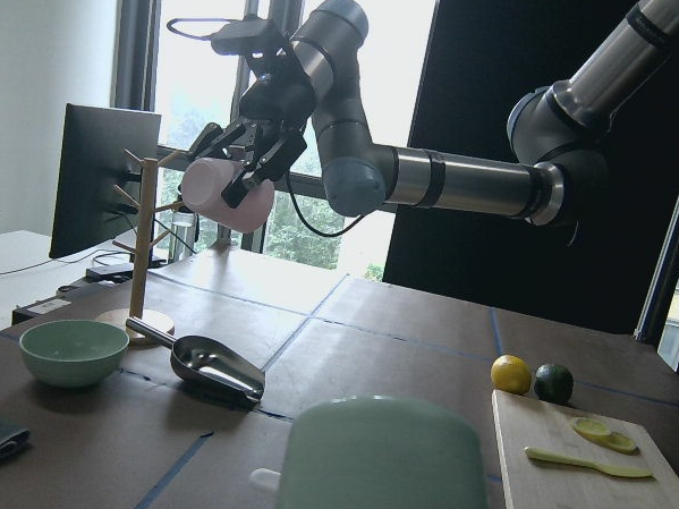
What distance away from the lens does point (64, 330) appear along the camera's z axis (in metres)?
0.75

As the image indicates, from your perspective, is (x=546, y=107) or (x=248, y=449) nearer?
(x=248, y=449)

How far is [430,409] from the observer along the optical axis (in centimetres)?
13.3

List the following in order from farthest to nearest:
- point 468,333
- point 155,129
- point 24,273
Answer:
point 155,129 → point 24,273 → point 468,333

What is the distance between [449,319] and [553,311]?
3.396 ft

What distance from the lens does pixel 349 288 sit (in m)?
1.37

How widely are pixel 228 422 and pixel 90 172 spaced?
72.6 centimetres

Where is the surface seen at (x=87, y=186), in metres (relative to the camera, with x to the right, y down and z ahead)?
(-0.547, -0.148, 1.145)

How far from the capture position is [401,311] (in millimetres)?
1267

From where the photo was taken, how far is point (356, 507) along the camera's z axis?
0.384 ft

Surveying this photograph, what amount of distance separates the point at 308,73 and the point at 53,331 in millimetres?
501

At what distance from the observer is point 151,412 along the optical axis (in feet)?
2.22

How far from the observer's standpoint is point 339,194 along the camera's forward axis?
68.9 cm

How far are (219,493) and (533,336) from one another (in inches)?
35.80

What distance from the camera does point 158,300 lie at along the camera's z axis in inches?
41.42

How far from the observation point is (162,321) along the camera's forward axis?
93.2cm

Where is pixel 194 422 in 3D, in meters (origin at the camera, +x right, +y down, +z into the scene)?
(-0.185, 0.214, 0.671)

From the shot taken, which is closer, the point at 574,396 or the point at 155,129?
the point at 574,396

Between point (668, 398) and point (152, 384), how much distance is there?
3.109 ft

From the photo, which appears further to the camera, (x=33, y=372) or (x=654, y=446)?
(x=654, y=446)

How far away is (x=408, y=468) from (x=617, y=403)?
99.7 cm

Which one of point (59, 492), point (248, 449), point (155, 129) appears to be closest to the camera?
point (59, 492)

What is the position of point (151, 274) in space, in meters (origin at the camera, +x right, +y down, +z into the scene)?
(-0.430, 0.047, 1.204)
